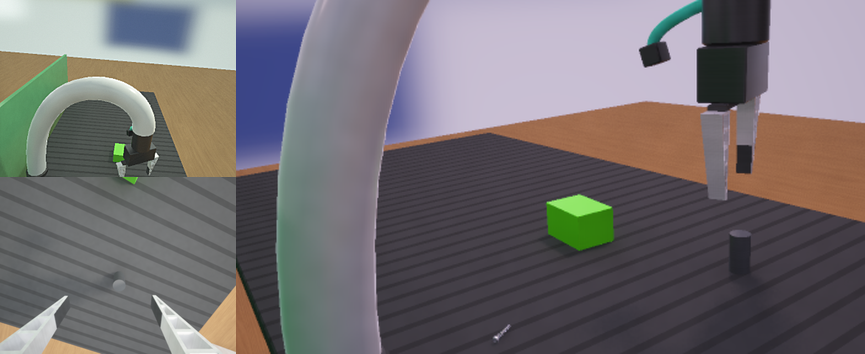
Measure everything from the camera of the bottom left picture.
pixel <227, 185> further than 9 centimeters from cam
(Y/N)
Y
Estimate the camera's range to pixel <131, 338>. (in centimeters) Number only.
30.9
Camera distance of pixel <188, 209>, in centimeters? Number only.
21.7
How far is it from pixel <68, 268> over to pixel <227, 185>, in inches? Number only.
13.5
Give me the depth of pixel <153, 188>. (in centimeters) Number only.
20.8
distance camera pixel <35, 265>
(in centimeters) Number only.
25.1
